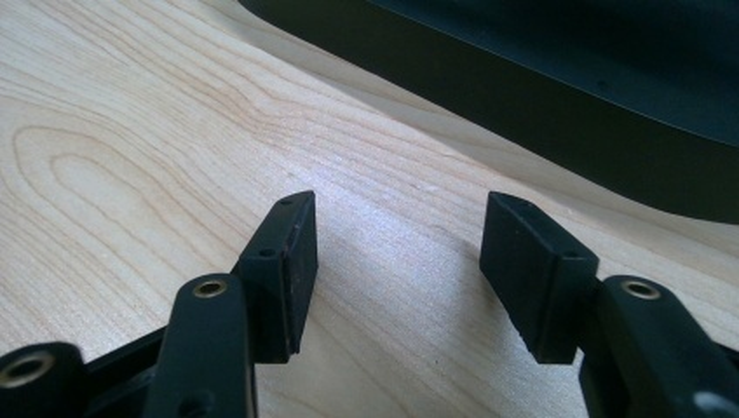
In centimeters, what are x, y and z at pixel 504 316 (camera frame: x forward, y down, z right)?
(10.1, 2.8, 3.7)

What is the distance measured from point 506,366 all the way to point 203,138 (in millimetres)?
118

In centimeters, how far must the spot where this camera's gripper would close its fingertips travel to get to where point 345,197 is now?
2.1

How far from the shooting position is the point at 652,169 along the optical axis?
106mm

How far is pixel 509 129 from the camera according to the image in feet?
0.414

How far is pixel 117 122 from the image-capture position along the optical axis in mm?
135

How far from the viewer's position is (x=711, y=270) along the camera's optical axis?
4.22 inches

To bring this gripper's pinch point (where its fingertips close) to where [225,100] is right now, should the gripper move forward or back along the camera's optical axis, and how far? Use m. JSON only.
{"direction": "forward", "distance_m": 0.028}

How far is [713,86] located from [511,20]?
7.9 cm

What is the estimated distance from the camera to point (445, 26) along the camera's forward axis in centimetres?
15.8

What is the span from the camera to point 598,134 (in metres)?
0.107

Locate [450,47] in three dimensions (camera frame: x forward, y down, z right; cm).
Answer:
(11.5, -5.0, 2.5)

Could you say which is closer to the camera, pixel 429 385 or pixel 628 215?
pixel 429 385

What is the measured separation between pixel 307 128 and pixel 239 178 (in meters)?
0.030

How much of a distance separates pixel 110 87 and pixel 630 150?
179mm

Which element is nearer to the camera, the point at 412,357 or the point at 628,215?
the point at 412,357

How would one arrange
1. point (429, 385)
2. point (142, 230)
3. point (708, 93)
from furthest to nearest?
point (708, 93)
point (142, 230)
point (429, 385)

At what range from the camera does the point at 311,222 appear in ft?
0.295

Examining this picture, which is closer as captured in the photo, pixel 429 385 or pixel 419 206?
pixel 429 385

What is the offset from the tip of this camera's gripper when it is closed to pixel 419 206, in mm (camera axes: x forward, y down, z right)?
(5, -9, 7)

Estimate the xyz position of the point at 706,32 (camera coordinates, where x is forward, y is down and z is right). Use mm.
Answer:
(156, -74, 140)

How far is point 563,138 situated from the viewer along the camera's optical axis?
11.5 centimetres

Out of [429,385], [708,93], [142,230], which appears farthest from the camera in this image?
[708,93]

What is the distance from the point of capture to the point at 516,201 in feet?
0.293

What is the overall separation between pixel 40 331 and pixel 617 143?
0.165 m

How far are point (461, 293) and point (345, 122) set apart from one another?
7.0 cm

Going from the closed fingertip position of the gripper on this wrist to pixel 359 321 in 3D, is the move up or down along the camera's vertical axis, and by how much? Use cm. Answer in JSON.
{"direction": "down", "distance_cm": 2.1}
